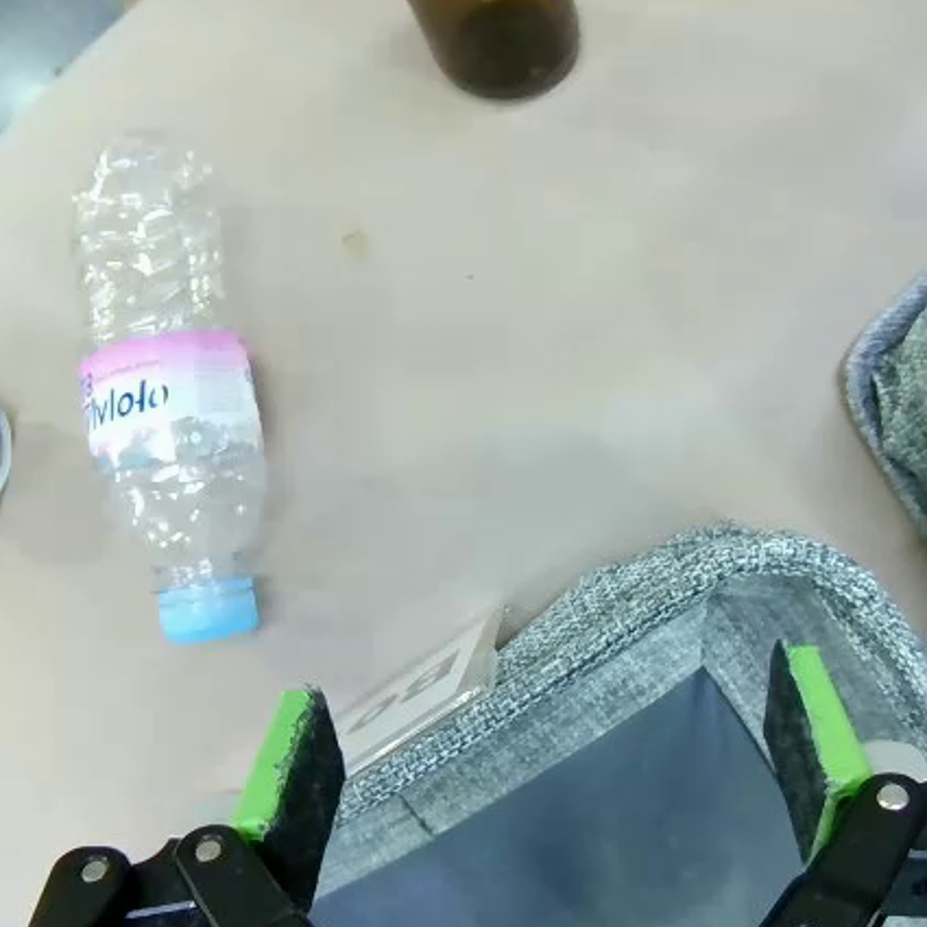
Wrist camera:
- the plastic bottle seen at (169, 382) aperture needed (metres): 0.055
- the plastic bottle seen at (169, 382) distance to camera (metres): 0.228
